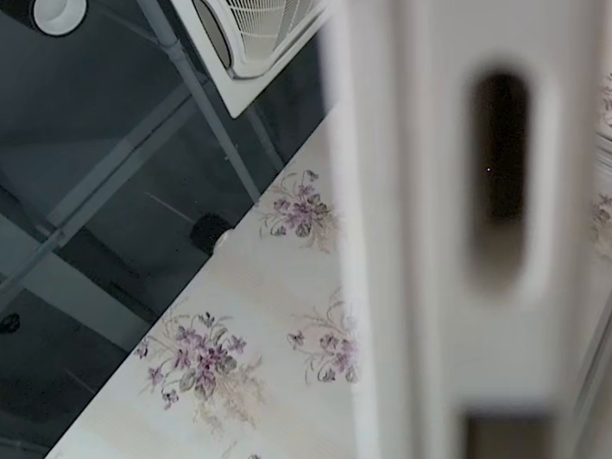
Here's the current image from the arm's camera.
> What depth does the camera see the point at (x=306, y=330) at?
87.6 centimeters
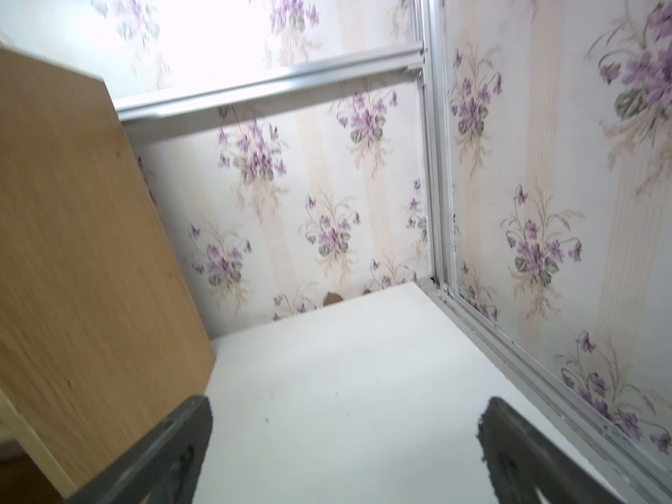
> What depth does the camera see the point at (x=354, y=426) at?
31.8 centimeters
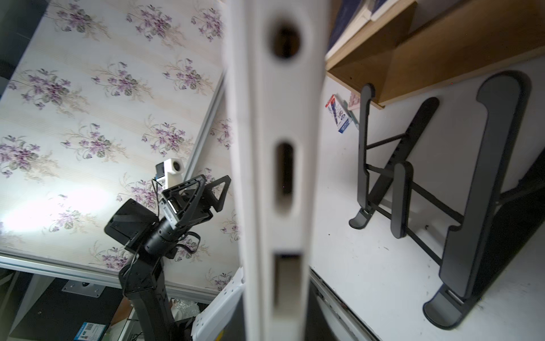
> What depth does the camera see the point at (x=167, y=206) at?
33.7 centimeters
